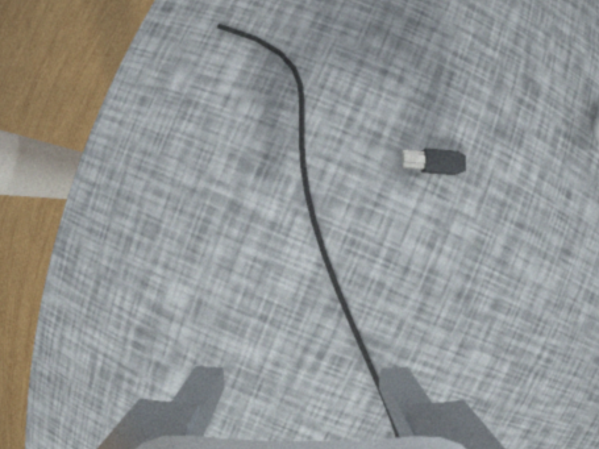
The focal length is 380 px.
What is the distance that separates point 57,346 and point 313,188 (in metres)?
0.256

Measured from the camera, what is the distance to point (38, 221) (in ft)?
3.298

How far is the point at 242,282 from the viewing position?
0.264 metres

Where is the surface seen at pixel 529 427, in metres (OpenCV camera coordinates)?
(0.204, 0.176, 0.257)

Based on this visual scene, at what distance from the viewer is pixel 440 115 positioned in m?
0.258

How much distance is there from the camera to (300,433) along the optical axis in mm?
264

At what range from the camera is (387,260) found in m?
0.260

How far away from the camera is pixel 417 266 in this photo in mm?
260

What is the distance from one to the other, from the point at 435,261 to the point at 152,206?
21.0 centimetres

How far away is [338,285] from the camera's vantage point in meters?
0.260

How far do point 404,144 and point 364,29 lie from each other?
0.094m

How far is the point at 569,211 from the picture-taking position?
0.834 ft

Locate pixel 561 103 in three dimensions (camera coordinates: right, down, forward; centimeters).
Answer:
(21.7, -10.5, 25.4)

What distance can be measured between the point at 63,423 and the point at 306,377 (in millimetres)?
238
